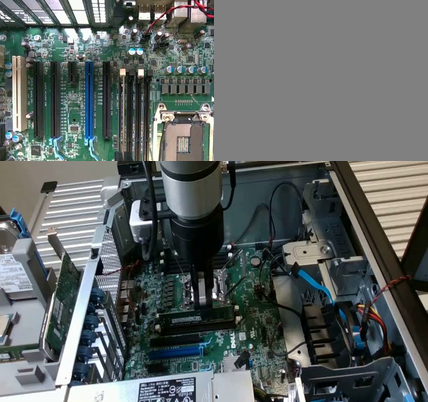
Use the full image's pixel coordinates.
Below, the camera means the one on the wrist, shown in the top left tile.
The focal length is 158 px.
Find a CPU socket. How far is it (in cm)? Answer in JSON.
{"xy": [181, 144], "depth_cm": 19.4}
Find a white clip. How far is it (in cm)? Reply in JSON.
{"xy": [122, 71], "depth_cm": 17.4}
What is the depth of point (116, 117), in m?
0.194
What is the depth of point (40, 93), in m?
0.188
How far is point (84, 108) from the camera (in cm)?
19.3
